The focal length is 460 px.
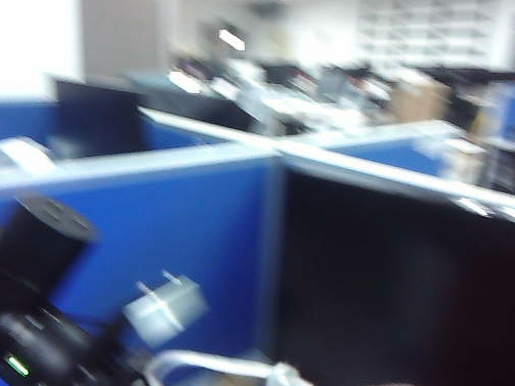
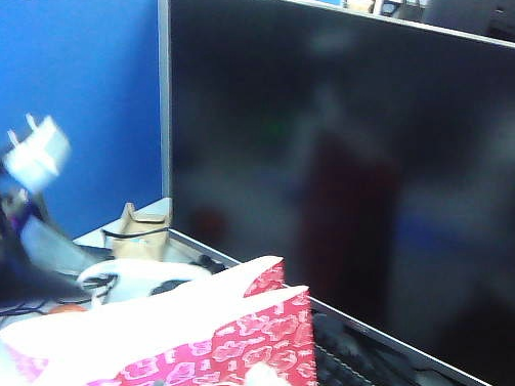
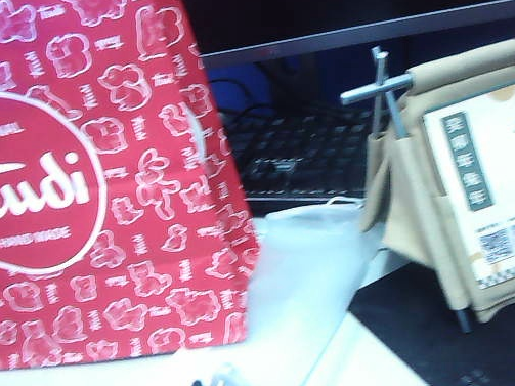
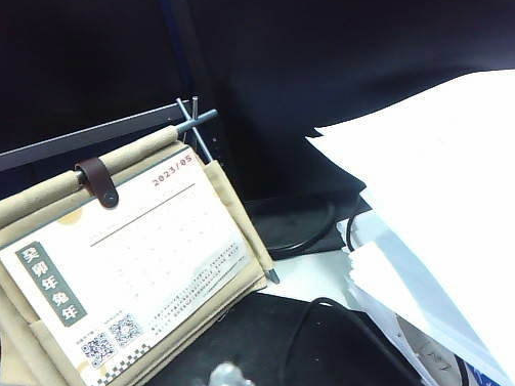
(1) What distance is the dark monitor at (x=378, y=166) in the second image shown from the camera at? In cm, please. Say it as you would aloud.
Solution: forty-eight centimetres
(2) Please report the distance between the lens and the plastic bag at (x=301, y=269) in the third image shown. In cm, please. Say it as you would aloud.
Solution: thirty-eight centimetres
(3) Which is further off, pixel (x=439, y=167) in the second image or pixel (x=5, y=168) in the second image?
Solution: pixel (x=439, y=167) in the second image
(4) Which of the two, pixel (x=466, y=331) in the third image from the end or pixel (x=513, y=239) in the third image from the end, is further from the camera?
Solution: pixel (x=466, y=331) in the third image from the end
